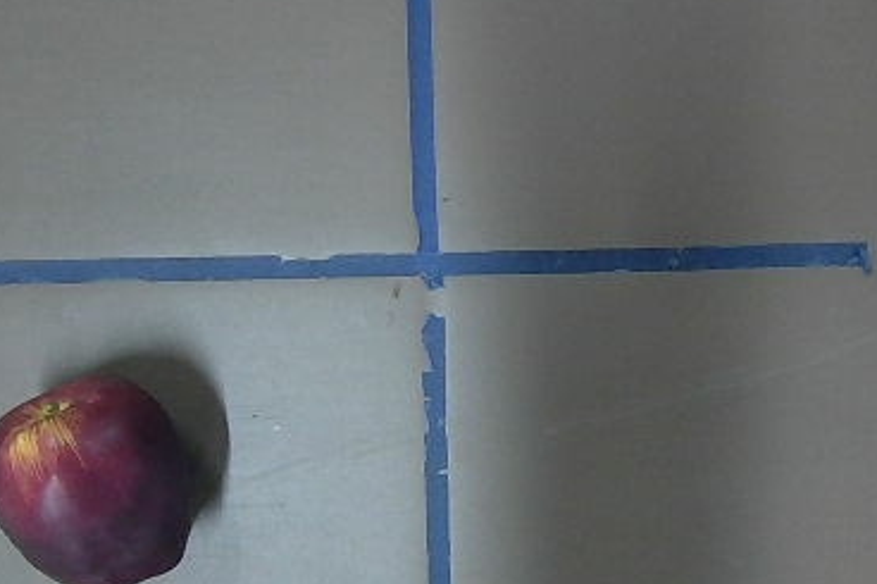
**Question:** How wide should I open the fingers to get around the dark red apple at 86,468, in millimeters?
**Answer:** 73

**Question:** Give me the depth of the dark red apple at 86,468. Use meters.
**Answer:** 0.424

